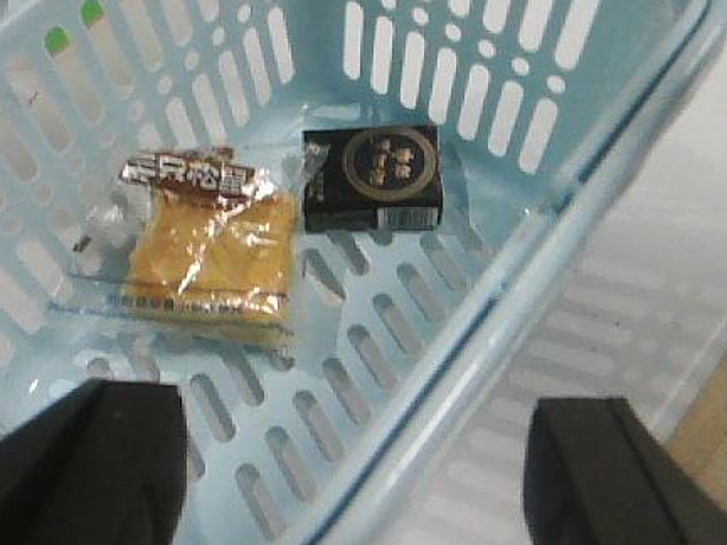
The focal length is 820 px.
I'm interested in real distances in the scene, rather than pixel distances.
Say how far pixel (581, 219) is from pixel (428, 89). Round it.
About 8 inches.
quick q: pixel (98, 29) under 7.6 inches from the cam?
No.
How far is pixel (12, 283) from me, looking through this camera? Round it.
About 15 inches.
